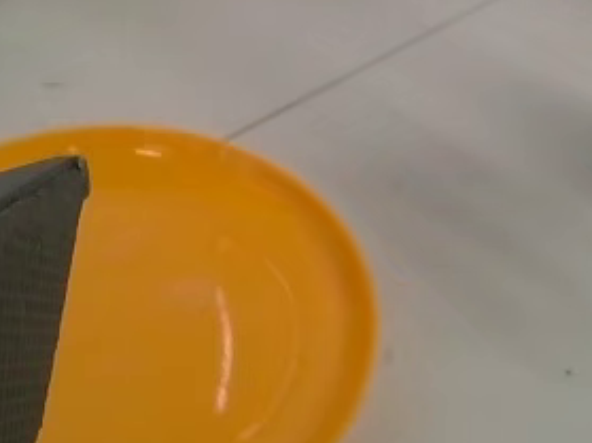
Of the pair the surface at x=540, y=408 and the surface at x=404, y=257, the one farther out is the surface at x=404, y=257.
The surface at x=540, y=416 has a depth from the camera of 302 mm.
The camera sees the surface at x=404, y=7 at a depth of 526 mm.
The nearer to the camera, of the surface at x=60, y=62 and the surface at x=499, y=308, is the surface at x=499, y=308.
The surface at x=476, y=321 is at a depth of 333 mm.
